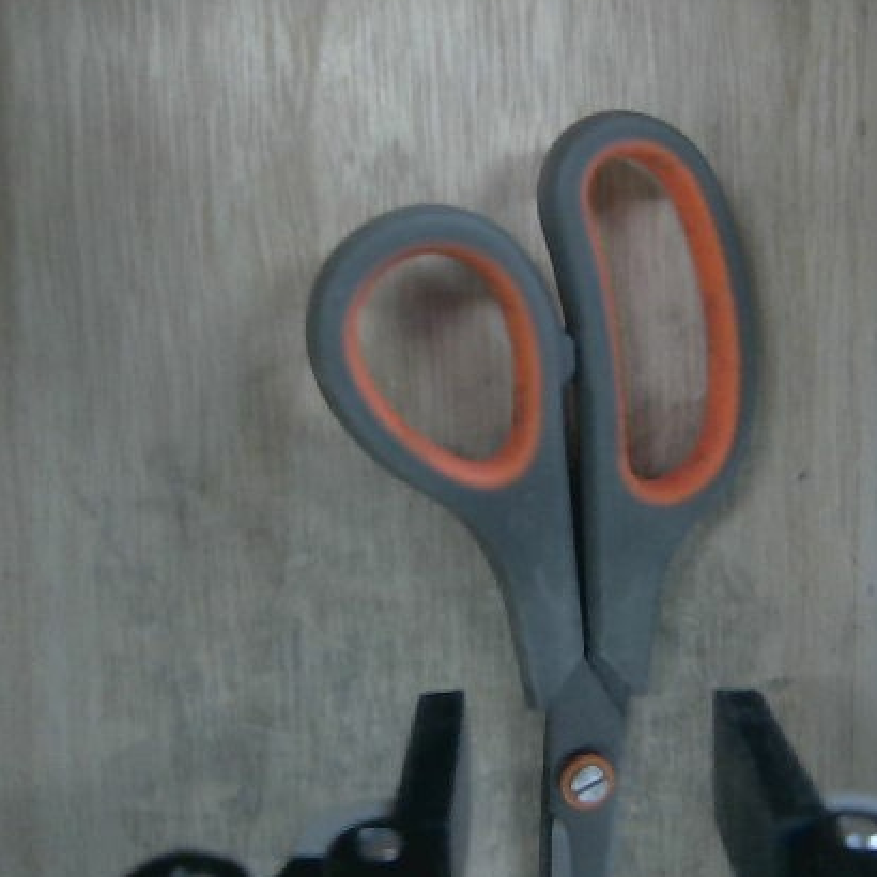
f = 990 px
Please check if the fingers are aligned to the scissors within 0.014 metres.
nope
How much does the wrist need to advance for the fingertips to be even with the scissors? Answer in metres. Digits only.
0.026
